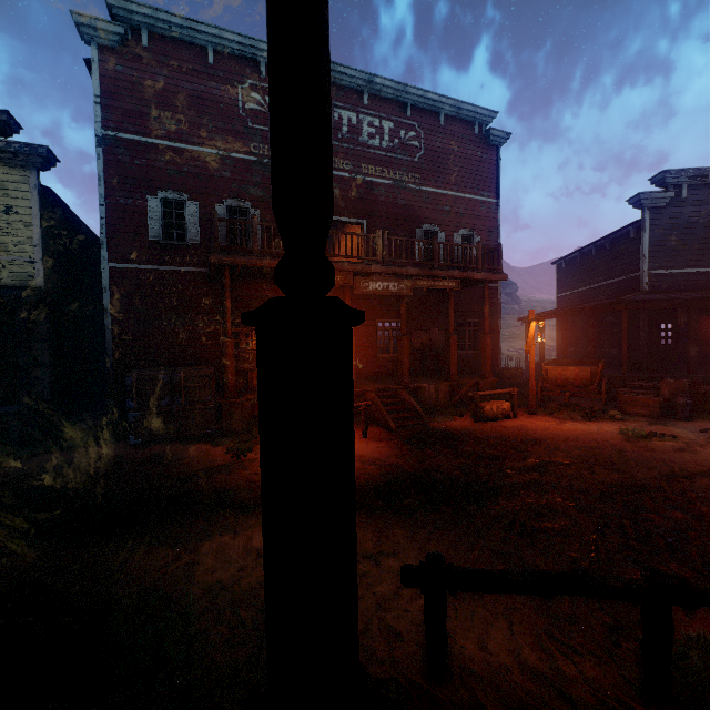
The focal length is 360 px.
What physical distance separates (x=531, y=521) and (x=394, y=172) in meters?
14.0

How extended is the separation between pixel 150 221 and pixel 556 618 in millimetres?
13392

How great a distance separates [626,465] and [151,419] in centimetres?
1077

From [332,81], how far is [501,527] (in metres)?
15.8

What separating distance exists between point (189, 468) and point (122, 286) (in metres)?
7.08

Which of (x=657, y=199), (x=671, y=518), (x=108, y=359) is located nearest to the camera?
(x=671, y=518)

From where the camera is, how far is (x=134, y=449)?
28.3 feet

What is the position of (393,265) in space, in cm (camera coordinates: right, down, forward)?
(120, -280, 1112)

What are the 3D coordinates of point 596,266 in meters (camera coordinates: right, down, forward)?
(12.16, -4.44, 17.89)

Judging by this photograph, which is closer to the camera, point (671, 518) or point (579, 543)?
point (579, 543)

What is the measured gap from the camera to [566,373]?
11.0m

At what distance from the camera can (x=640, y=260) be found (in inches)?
575

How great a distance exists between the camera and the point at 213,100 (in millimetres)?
11969

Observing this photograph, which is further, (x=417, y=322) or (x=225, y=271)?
(x=417, y=322)

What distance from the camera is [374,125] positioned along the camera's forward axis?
14328 mm

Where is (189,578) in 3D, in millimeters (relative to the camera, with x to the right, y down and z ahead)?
(-1804, 2431, 3861)

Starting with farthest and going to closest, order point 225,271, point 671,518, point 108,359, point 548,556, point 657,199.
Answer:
point 657,199 > point 108,359 > point 225,271 > point 671,518 > point 548,556

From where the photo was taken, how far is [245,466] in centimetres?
732

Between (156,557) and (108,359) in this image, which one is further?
(108,359)

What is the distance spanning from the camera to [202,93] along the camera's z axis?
38.9ft

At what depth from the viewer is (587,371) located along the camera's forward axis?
10719 millimetres

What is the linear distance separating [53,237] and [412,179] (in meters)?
13.1

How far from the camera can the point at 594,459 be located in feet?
23.8
